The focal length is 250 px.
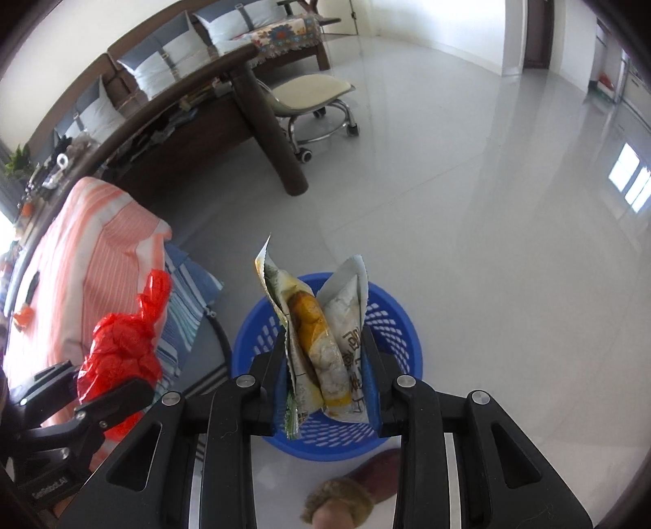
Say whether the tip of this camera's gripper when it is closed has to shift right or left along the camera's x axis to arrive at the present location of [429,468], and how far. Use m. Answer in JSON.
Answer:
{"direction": "right", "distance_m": 0.023}

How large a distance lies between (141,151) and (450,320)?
1.096 meters

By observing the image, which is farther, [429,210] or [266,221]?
[266,221]

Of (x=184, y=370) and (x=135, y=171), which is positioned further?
(x=135, y=171)

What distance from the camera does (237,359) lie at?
32.2 cm

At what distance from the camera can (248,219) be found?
0.770m

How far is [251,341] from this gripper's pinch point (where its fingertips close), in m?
0.258

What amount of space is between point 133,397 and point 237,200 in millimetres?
814

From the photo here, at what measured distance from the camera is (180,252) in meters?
0.496

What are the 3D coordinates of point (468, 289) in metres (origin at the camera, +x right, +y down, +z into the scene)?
(0.358, 0.051, 0.542)

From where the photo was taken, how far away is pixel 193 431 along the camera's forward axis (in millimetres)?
60

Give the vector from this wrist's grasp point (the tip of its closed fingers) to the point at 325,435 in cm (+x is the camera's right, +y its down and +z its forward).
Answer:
(0.2, 19.3, 16.4)

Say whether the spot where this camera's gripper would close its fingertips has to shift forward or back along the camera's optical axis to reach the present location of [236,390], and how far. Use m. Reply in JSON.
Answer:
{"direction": "back", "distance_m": 0.058}

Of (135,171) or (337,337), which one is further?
(135,171)

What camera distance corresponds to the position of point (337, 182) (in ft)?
2.513

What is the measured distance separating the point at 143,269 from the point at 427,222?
65.7cm

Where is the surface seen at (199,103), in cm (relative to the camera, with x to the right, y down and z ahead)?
(-47.0, -63.3, 71.9)

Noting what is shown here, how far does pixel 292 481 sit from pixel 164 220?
1.026 m

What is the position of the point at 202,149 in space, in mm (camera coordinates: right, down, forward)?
(-430, -426, 751)

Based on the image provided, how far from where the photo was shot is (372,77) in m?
1.117

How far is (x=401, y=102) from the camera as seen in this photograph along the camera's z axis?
936 millimetres

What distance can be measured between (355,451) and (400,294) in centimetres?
39.4

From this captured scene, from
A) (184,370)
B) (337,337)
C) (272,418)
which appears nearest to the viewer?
(272,418)

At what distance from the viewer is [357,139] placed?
2.781 feet

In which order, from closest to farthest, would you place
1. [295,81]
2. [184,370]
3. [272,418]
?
[272,418] → [184,370] → [295,81]

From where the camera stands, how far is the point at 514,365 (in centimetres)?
43.6

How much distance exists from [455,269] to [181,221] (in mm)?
944
